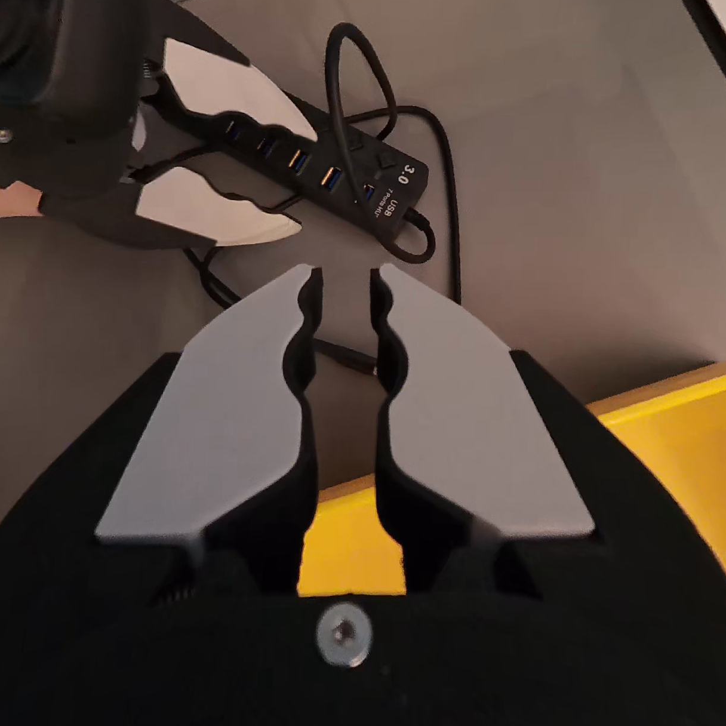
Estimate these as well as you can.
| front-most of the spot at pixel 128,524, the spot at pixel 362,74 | spot at pixel 128,524 |
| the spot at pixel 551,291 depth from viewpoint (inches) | 11.1 |
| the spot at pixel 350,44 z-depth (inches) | 11.3 |
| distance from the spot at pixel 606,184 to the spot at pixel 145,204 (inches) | 10.2 |
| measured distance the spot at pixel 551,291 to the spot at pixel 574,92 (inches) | 5.1 |
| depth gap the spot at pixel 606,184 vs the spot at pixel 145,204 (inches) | 3.5 |
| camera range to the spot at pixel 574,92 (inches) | 11.1 |
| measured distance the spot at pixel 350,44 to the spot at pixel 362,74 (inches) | 0.9 |
